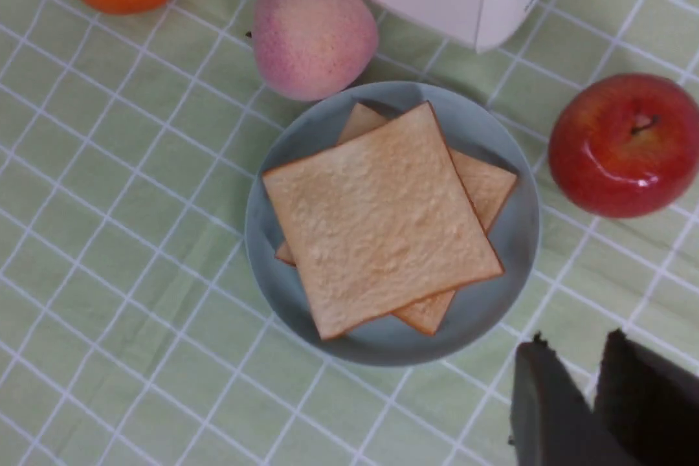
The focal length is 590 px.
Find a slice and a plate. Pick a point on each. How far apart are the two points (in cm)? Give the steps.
Slice: at (391, 246), depth ~ 35.2 cm
Plate: at (382, 343), depth ~ 37.6 cm
Gap in the image plane ~ 6.3 cm
Depth gap = 37.6 - 35.2 = 2.4 cm
Total distance = sqrt(gap in the image plane**2 + depth gap**2) = sqrt(6.3**2 + 2.4**2) = 6.7 cm
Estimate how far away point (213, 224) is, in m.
0.41
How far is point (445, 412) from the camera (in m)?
0.37
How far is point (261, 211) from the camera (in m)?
0.40
